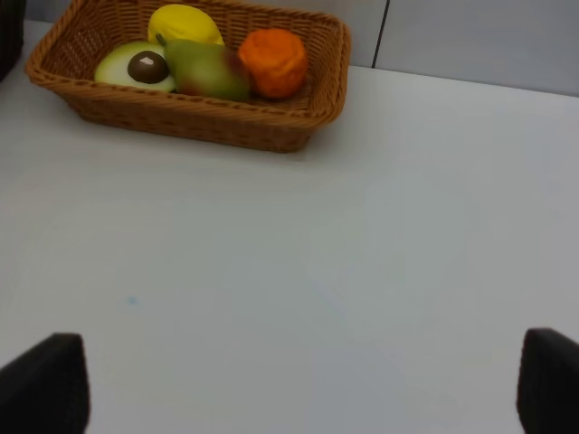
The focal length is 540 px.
L/R of the orange-tan basket near column 272, row 127 w.r.t. gripper	left
end effector to the orange-tan basket near column 272, row 127 axial	0.387 m
